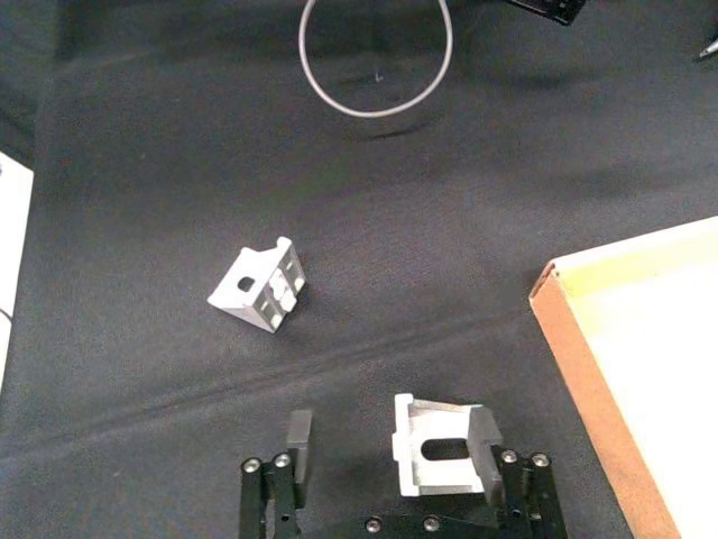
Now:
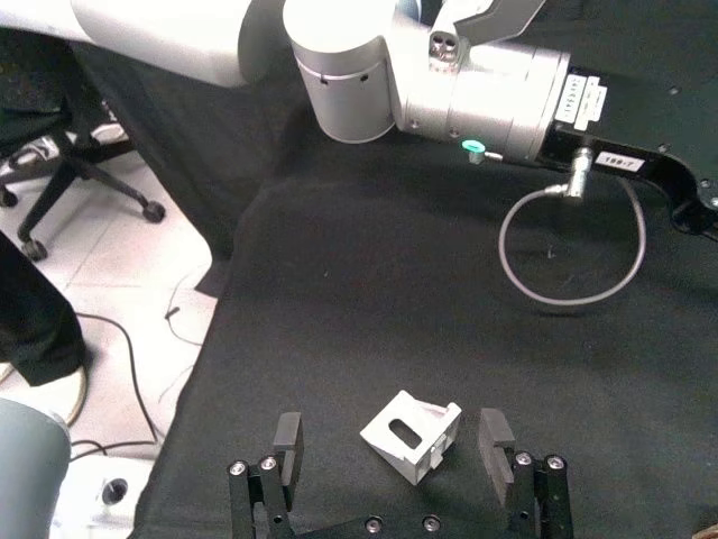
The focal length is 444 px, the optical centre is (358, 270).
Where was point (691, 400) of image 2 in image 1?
[521, 182]
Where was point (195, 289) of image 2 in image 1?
hidden
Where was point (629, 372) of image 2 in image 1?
[465, 171]
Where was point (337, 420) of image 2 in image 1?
[184, 297]
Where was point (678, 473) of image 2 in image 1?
[513, 248]
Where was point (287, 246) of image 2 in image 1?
[92, 137]
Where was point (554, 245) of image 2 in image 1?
[381, 67]
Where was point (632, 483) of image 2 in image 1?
[476, 269]
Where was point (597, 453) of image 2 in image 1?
[443, 252]
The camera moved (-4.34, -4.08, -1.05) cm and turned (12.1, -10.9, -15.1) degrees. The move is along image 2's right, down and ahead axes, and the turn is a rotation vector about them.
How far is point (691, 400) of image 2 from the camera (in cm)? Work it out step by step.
In image 1: (521, 182)
Lens distortion: small
With the camera's turn undone = (521, 182) rotated by (-12.1, 10.9, 15.1) degrees = (629, 333)
Shift in y = 333 - 400 = -67 px
Pixels from centre = 333 - 270 = 63 px
Depth = (focal length × move down - pixels from centre × move ahead) / shift = (444 × (-4.08) - 63 × (-1.05)) / (-67) = (-1811.52 - (-66.15)) / (-67) = -1745.37 / (-67) = 26.1 cm
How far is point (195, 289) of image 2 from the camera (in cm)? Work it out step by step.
In image 1: hidden, so can't triangulate
Depth by eye ≈ 133.0 cm
